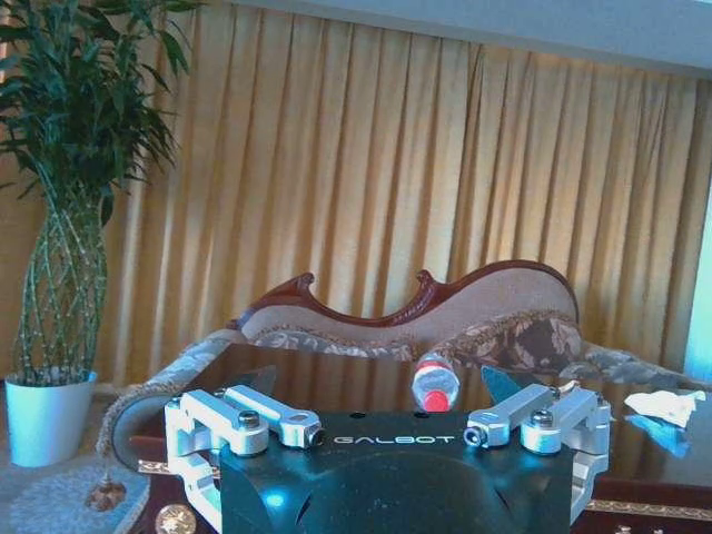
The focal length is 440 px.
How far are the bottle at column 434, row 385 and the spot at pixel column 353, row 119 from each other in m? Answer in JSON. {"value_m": 2.21}
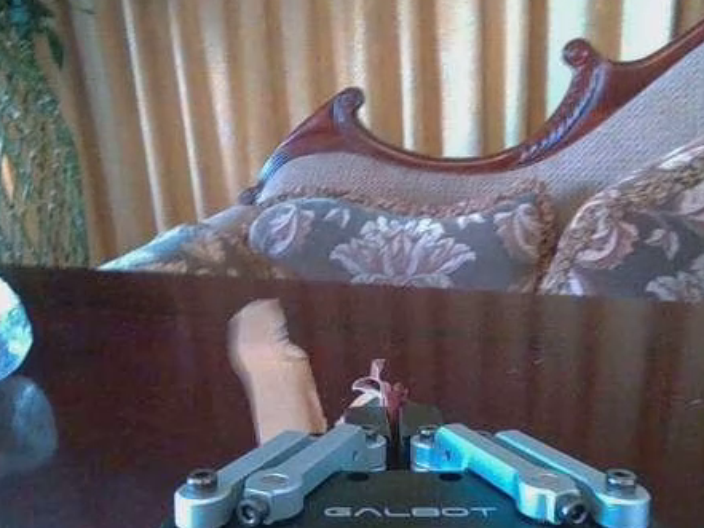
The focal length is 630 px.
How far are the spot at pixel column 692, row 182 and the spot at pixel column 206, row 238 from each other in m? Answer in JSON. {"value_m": 1.04}
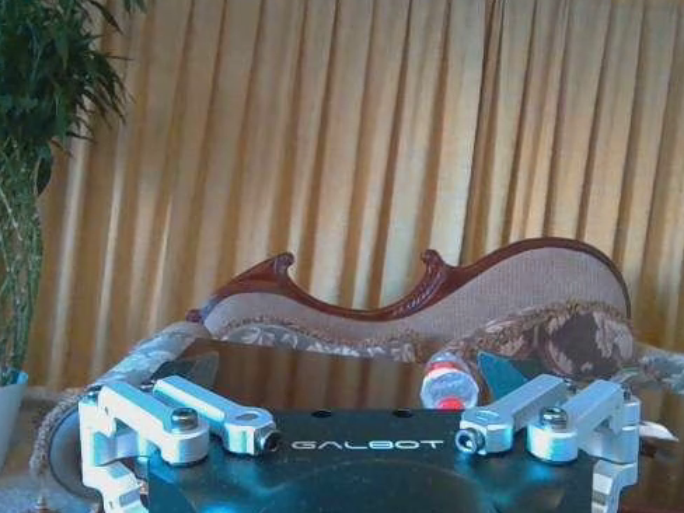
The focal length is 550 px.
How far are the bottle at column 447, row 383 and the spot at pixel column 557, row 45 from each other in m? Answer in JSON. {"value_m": 2.52}
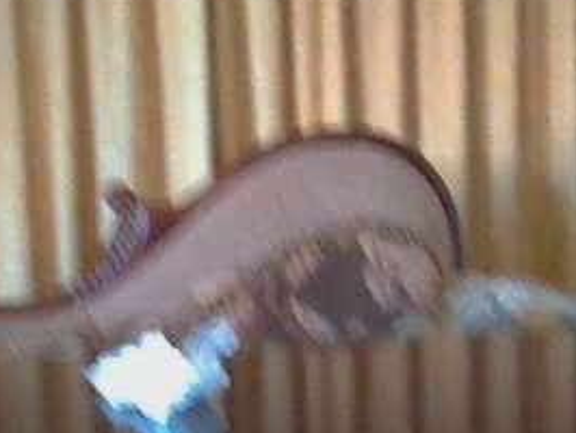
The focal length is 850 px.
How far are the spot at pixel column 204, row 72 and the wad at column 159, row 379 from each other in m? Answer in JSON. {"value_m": 1.98}
